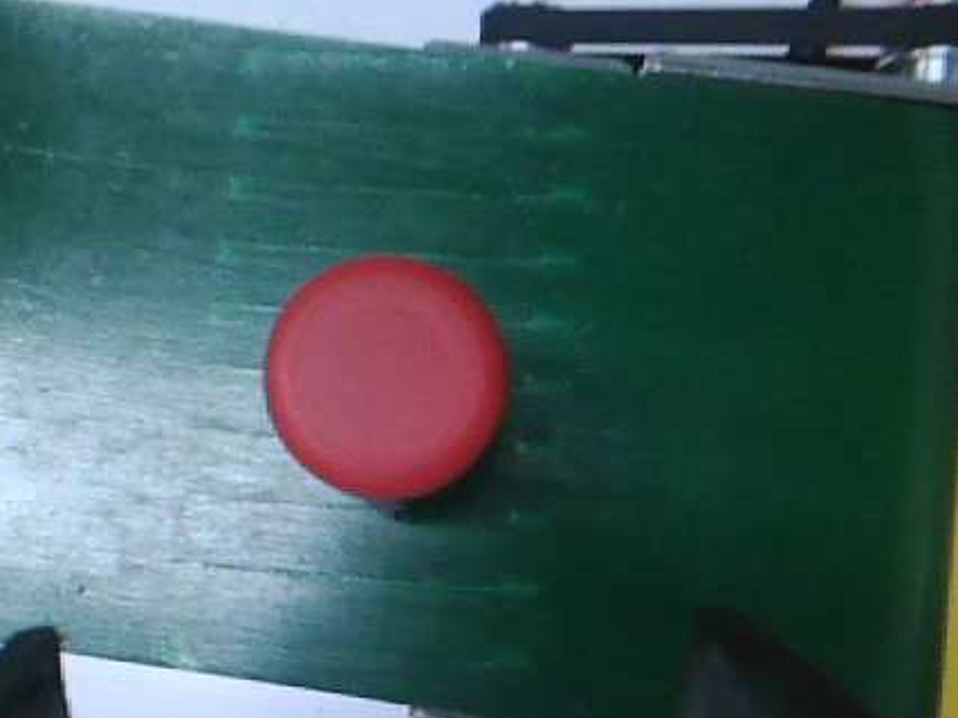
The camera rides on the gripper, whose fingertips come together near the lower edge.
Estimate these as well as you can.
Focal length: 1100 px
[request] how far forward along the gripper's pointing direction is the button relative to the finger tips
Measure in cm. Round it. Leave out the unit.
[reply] 7
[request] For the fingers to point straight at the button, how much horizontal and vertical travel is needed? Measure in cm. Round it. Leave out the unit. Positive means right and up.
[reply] [0, 2]
